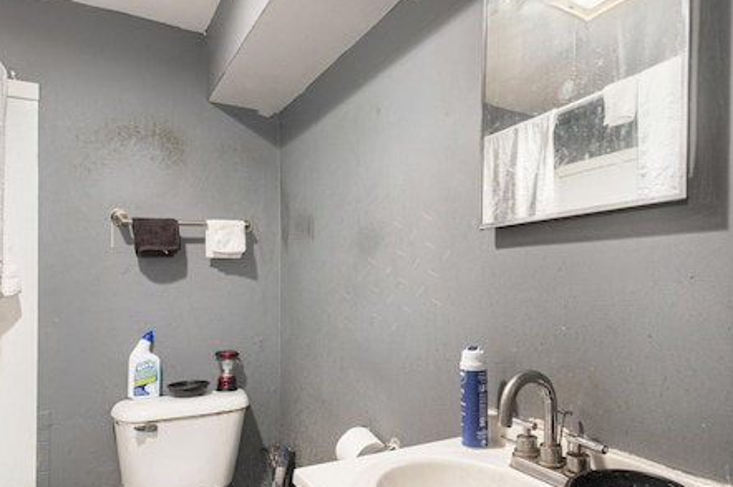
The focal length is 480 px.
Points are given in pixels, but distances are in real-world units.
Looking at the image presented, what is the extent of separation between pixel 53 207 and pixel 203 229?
0.56 meters

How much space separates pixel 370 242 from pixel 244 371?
1.02m

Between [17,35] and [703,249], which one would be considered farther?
[17,35]

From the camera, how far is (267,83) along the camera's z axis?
2.01 m

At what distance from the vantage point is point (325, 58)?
5.97 ft

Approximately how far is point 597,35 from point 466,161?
394 millimetres

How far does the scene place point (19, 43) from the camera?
73.9 inches

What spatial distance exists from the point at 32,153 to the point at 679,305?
7.00ft

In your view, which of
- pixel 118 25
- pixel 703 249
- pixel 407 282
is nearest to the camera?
pixel 703 249

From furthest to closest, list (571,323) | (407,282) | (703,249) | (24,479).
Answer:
(24,479) → (407,282) → (571,323) → (703,249)

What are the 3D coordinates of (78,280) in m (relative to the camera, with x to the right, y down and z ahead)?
(-1.14, 0.15, 1.90)

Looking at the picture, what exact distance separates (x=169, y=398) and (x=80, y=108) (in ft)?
3.98

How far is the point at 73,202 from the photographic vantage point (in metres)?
1.91

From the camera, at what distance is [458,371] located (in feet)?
3.82

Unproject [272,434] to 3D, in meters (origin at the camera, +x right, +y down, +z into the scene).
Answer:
(-0.44, 0.90, 2.21)

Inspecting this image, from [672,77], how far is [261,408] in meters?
2.01

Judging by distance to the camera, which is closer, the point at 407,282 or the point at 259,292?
the point at 407,282

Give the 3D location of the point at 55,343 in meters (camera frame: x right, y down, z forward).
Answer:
(-1.21, 0.39, 1.84)

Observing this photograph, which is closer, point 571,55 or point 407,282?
point 571,55

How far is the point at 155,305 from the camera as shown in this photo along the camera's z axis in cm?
202

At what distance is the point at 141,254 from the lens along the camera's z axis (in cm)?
198

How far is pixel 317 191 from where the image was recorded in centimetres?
194

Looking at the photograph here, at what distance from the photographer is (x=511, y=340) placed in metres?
1.02
